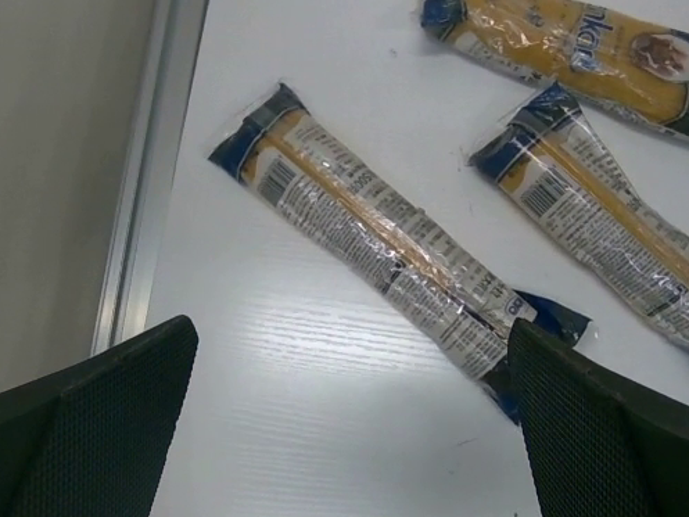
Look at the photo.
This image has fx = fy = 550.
* **depth diff the surface at column 35, row 89 - the surface at column 616, row 402 (centimeters):** 31
* **the metal rail at column 155, row 164 to the surface at column 35, row 89 straight line (centimeters):** 9
* **range to the metal rail at column 155, row 164 (centimeters):** 44
* **camera-to-surface at column 673, row 49 distance (centimeters):** 37
* **camera depth of the surface at column 416, row 133 (centimeters):** 41
* **the surface at column 223, row 354 depth value (centimeters):** 39
* **the surface at column 408, row 474 z distance from camera (centimeters):** 36
